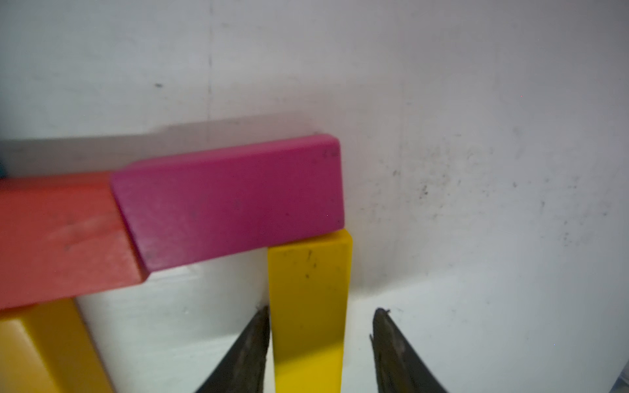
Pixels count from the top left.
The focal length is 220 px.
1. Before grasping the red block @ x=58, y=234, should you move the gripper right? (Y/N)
N.
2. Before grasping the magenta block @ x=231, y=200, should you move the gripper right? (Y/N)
N.
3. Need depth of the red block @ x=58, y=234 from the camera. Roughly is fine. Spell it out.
Five centimetres.
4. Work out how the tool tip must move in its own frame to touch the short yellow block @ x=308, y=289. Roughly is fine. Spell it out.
Left by zero centimetres, then up by three centimetres, then back by one centimetre.
